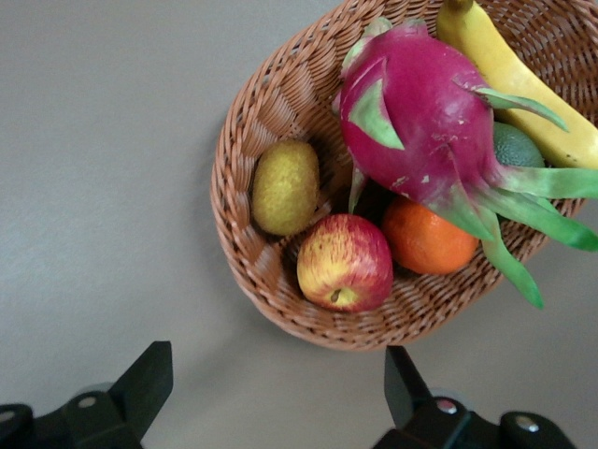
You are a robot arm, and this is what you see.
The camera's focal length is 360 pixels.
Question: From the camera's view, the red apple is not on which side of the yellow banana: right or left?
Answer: right

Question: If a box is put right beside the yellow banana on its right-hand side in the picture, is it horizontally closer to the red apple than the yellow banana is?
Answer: no

